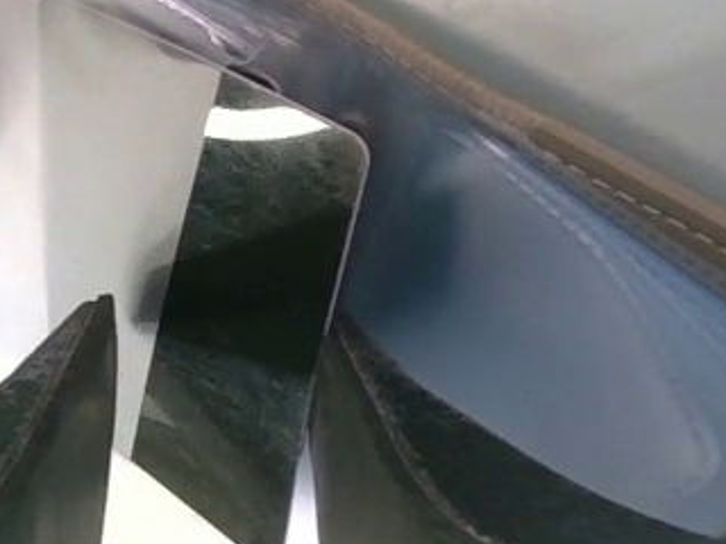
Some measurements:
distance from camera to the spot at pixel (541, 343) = 0.132m
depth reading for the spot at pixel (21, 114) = 0.141m
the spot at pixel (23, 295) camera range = 0.162m
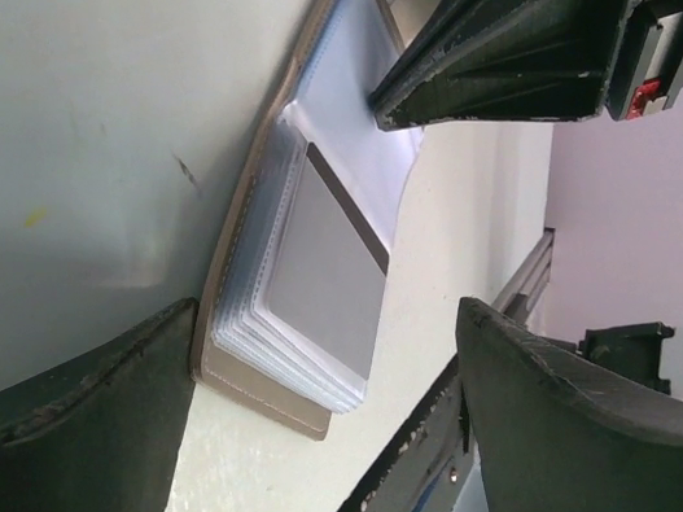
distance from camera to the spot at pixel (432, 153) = 0.302m
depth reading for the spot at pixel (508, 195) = 0.488m
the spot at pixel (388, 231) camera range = 0.233m
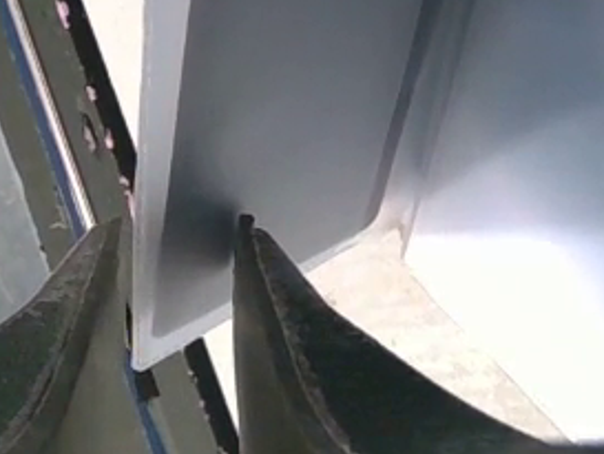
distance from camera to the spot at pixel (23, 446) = 0.069m
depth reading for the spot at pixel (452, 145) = 0.158m
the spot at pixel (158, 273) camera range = 0.138m
